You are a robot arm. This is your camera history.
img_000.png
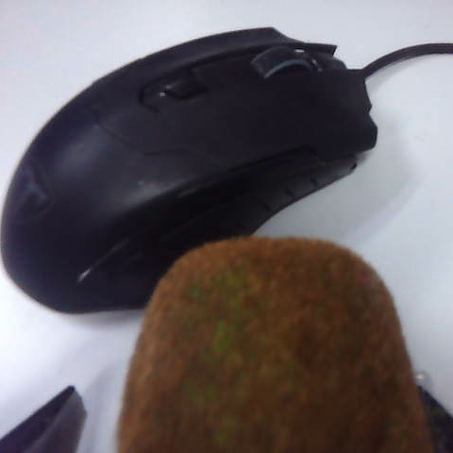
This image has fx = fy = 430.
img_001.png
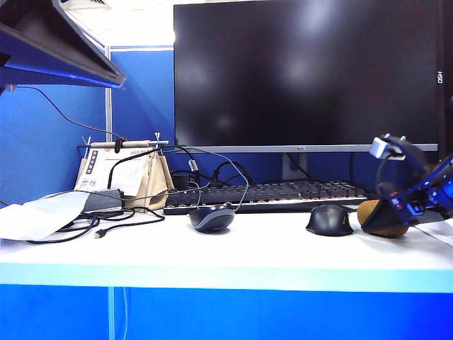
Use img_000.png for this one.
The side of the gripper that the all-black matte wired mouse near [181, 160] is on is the left.
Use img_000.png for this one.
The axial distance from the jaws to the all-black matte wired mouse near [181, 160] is 4 centimeters.
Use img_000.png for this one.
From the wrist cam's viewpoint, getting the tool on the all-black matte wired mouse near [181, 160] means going up.
